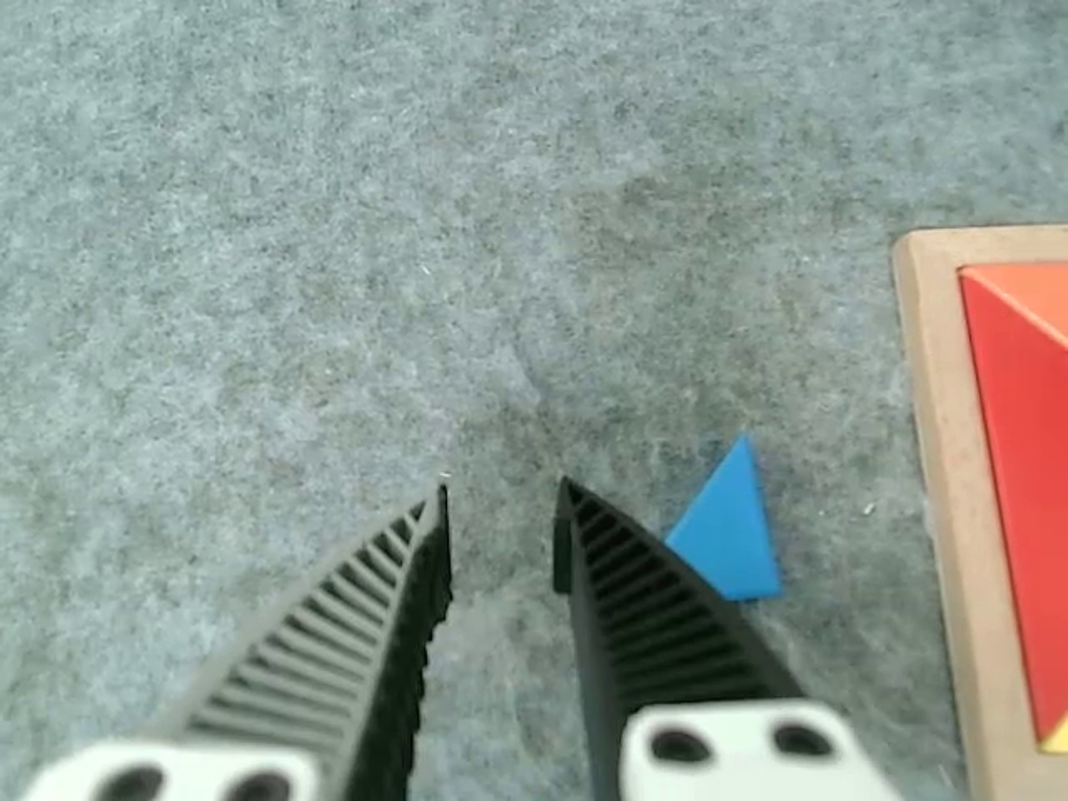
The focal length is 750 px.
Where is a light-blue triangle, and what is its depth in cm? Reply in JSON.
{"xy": [721, 538], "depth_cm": 16.2}
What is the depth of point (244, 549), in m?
0.179
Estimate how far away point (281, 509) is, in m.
0.181
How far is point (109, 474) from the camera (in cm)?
18.7
